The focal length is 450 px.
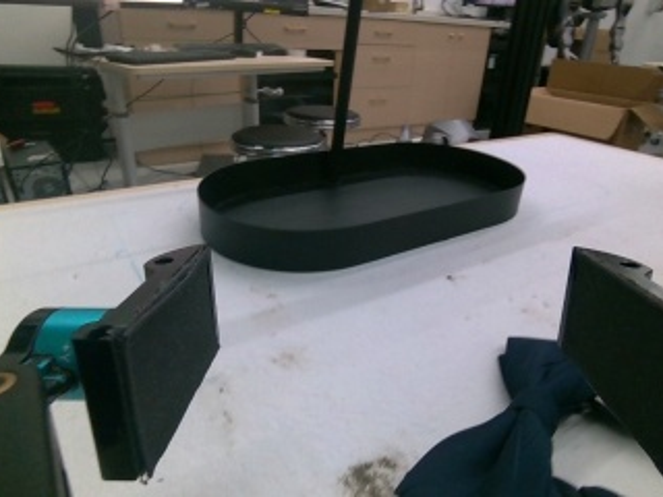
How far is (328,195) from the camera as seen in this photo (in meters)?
0.42

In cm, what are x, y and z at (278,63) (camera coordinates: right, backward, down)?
(-18.7, -159.7, -65.7)

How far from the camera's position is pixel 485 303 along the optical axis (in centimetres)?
26.8

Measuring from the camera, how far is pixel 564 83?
2087 millimetres

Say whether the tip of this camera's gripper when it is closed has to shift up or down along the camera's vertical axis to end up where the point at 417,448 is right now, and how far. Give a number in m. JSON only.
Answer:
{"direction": "down", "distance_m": 0.071}

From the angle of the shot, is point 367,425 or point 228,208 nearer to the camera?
point 367,425

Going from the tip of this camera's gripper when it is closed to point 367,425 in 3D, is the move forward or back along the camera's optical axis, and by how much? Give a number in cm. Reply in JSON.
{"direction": "forward", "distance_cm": 7.1}

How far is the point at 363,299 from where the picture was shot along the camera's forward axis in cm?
26.6

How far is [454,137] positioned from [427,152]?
222.6 cm

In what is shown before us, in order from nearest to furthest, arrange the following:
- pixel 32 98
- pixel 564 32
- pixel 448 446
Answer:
pixel 448 446 → pixel 32 98 → pixel 564 32

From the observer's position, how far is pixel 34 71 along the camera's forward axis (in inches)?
92.32

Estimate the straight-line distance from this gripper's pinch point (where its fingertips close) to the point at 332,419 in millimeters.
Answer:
98

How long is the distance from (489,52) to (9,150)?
3.28 meters

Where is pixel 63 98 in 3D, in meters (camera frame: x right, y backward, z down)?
(-1.435, -2.431, -0.804)

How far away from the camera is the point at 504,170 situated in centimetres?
43.5

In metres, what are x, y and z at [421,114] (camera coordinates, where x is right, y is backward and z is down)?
(0.674, -3.340, -0.998)

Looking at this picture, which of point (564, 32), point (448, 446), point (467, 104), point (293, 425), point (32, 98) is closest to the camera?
point (448, 446)

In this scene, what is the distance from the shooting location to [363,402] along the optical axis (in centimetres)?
19.5

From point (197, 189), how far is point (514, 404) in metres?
0.26

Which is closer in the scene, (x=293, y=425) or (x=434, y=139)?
(x=293, y=425)

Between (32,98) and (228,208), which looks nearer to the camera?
(228,208)

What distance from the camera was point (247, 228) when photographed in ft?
0.93

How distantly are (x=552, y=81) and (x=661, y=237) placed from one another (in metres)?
2.08

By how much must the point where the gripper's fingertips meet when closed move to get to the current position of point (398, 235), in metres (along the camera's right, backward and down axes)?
(0.034, -0.197, -0.017)

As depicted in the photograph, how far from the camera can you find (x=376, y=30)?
2.85 metres

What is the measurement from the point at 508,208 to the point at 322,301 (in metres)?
0.20

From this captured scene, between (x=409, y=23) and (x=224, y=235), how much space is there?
311.8 cm
